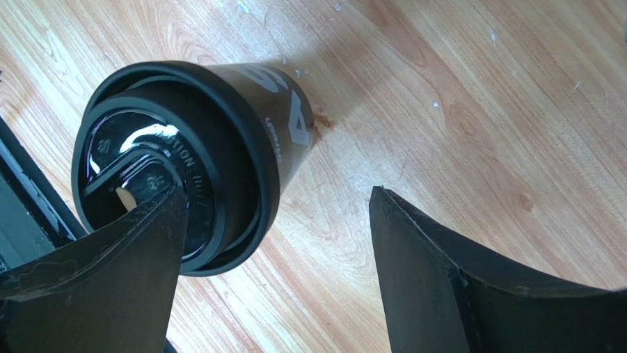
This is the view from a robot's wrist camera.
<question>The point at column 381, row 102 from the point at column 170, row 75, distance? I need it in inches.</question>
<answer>Approximately 4.5 in</answer>
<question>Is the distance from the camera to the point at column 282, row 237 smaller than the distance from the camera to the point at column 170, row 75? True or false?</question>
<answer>False</answer>
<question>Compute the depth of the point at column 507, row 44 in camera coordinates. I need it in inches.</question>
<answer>Approximately 8.2 in</answer>
